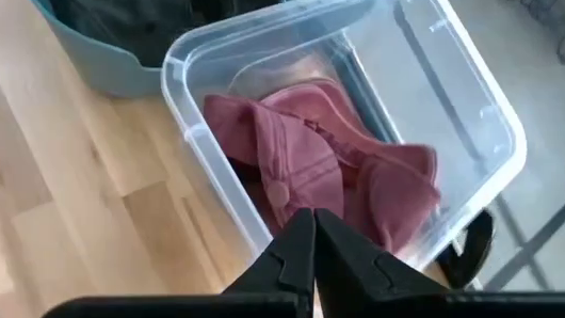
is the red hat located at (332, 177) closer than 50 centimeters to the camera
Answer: Yes.
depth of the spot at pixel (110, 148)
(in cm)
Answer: ~29.8 centimeters.
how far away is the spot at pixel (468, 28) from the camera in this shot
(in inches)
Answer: ~79.7 inches.
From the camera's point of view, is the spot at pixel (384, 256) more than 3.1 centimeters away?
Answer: Yes.
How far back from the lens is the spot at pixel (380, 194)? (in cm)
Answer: ~22.9 centimeters.
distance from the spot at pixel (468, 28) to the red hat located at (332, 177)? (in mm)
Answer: ~2220 millimeters.
